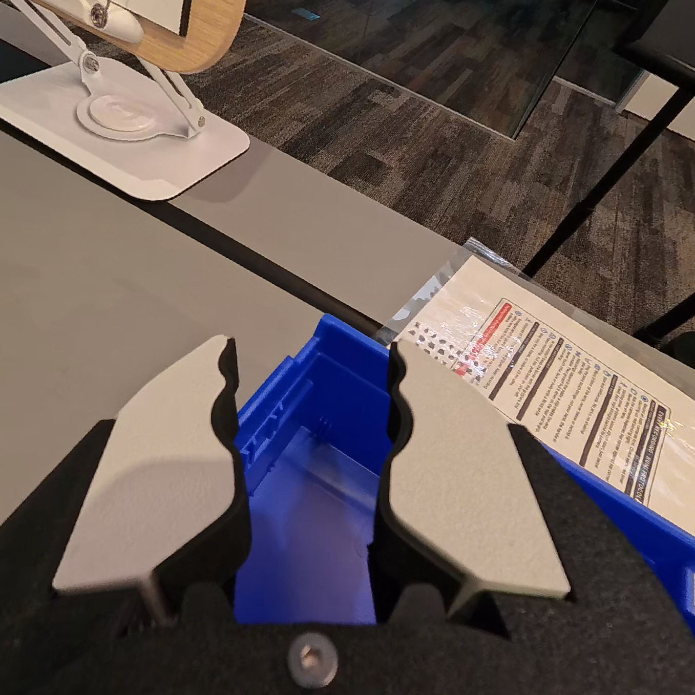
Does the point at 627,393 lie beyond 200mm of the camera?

yes

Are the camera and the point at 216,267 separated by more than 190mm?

yes

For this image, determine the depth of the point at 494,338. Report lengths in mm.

391mm

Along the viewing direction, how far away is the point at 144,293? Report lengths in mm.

314mm

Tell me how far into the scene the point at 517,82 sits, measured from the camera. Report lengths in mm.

3027mm

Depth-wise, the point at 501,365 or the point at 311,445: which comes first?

the point at 311,445

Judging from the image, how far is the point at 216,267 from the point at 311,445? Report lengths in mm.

177mm

